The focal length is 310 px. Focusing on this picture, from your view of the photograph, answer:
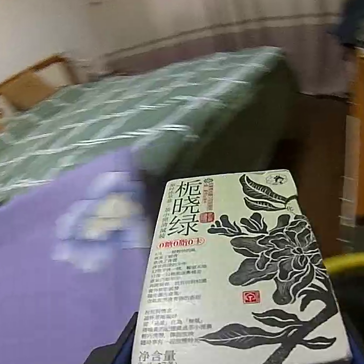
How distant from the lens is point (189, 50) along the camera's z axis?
2.89m

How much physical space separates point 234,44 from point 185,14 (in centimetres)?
59.7

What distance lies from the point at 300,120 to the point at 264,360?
93.49 inches

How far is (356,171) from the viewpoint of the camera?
0.55m

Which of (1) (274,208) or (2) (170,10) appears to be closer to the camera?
(1) (274,208)

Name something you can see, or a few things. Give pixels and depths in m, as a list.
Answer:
- pale green tea box [243, 274]: 0.104 m

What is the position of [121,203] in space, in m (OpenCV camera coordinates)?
(-0.062, 0.021, 0.311)

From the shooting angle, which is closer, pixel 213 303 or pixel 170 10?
pixel 213 303

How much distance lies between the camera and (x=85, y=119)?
1624mm

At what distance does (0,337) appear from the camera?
8.76 inches

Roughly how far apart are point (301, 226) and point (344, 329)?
5.0 cm

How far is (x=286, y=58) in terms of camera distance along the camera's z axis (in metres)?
1.85

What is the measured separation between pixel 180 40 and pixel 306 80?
1298mm

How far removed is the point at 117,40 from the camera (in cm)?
316.3

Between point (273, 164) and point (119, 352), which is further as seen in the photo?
point (273, 164)

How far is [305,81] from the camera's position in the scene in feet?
8.21

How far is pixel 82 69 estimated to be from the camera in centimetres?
311.4

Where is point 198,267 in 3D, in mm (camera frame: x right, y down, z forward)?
(6, 32, 111)
